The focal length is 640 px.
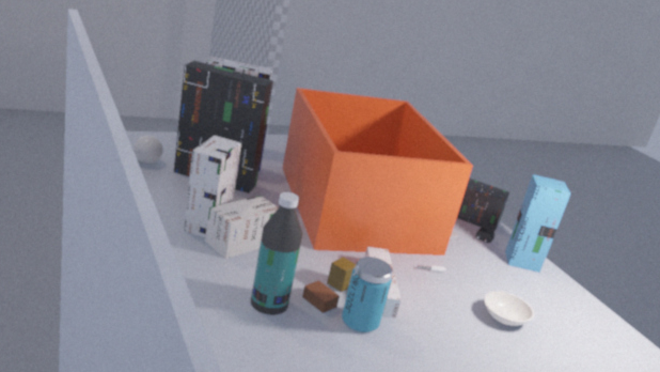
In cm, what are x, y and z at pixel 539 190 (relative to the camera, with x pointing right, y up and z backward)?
(44.4, -1.0, -133.9)

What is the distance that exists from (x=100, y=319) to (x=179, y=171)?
53.2cm

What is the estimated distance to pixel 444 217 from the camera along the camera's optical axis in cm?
135.6

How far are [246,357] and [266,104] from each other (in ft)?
2.059

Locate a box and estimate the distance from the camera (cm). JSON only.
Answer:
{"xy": [536, 222], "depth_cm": 136.9}

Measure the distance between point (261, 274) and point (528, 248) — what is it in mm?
641

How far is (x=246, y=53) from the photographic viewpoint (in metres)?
2.883

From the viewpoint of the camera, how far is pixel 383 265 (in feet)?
3.553

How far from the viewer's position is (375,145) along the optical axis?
1.684m

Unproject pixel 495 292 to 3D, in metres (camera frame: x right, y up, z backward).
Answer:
(0.325, -0.209, -1.250)

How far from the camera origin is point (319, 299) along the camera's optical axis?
44.27 inches

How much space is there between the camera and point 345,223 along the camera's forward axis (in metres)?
1.305

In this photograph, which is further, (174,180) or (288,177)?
(288,177)

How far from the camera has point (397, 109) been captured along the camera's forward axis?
1.651m

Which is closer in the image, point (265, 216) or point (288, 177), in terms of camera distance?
point (265, 216)

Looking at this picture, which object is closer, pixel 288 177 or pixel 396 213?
pixel 396 213

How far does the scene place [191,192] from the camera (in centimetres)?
124.7

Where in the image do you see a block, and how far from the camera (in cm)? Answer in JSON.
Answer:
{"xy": [320, 296], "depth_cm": 112.7}

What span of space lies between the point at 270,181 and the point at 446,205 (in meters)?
0.461
